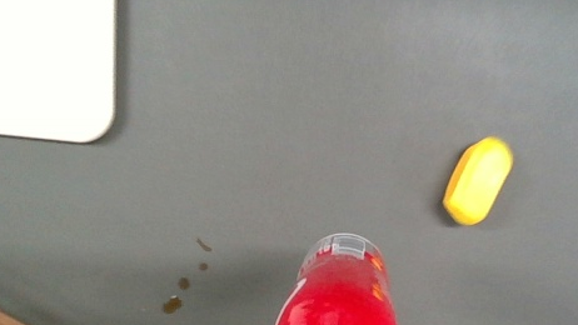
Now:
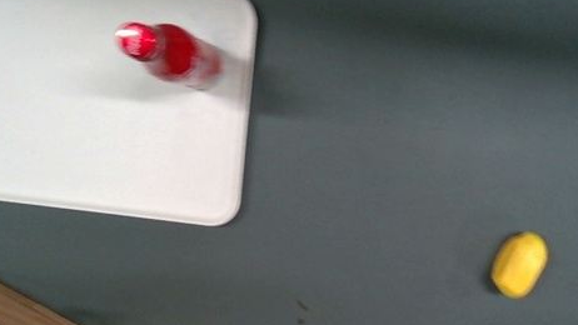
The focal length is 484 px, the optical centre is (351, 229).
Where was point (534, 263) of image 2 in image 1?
[494, 176]
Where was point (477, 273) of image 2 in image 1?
[424, 197]
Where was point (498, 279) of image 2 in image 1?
[450, 203]
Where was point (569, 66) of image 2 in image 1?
out of view
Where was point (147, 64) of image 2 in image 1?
out of view
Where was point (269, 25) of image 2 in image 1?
out of view
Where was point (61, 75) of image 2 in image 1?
out of view
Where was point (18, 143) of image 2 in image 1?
out of view
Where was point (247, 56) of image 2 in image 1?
out of view
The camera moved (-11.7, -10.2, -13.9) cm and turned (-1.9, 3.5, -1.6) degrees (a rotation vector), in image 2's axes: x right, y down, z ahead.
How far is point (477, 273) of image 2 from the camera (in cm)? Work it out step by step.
Same point in image 1: (424, 197)
Lens distortion: small
With the camera's turn undone = (424, 197) rotated by (1.9, -3.5, 1.6) degrees = (395, 183)
Shift in y = 183 - 273 = -90 px
Pixels from centre = 183 - 229 = -46 px
Depth = (focal length * move down - pixels from centre * move ahead) / shift = (484 * (-10.2) - (-46) * (-13.9)) / (-90) = (-4936.8 - 639.4) / (-90) = -5576.2 / (-90) = 62.0 cm
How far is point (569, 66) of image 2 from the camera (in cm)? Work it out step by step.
Same point in image 1: out of view, so can't triangulate
Depth: about 57.4 cm
